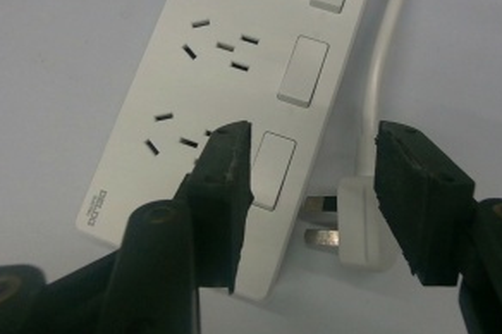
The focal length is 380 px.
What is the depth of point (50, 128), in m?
0.187
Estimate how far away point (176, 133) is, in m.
0.157
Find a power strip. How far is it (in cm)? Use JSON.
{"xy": [244, 59], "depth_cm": 16.1}
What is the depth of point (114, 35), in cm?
19.3
